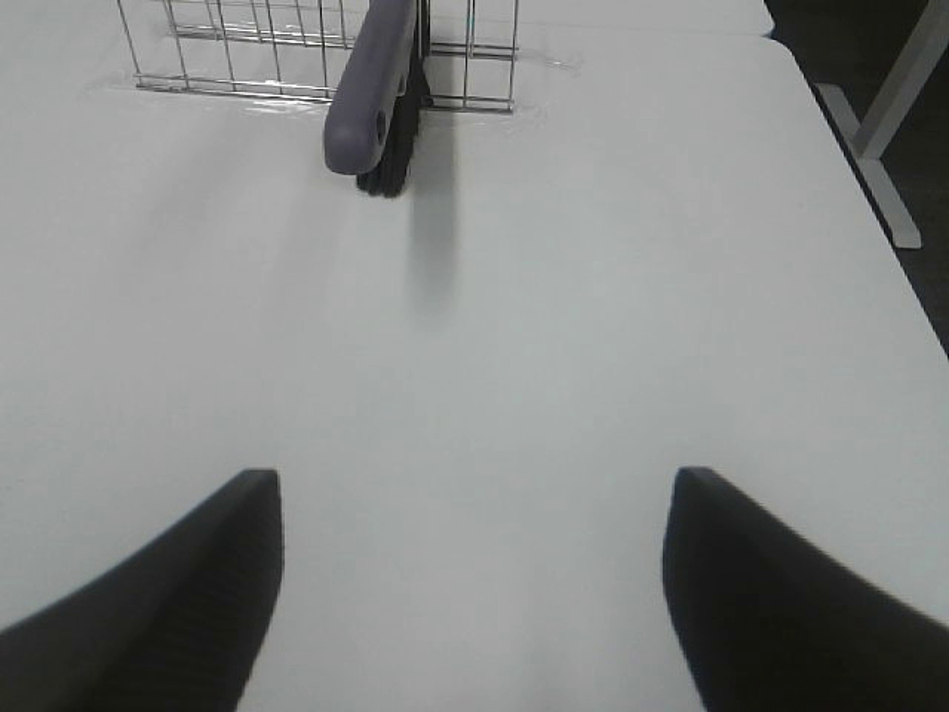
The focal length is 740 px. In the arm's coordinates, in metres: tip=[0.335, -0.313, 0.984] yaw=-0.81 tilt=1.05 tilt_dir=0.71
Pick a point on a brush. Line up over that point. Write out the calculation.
Brush: pixel (374, 97)
Spot straight below the gripper: below the picture
Error right in the picture ≈ -0.035 m
Error up in the picture ≈ 0.271 m
Picture right, in the arm's axes = (cos(yaw), sin(yaw)) = (cos(-0.81), sin(-0.81)) = (0.689, -0.724)
Picture up, in the arm's axes = (-sin(yaw), cos(yaw)) = (0.724, 0.689)
Move = error right × picture right + error up × picture up = -0.035 × (0.689, -0.724) + 0.271 × (0.724, 0.689) = (0.172, 0.212) m
Target = tip + move = (0.335, -0.313) + (0.172, 0.212) = (0.507, -0.101) m
Distance to move = √(0.172² + 0.212²) = 0.273 m
Lined up before the move (within 0.02 m)? 0.273 ≥ 0.02, so no
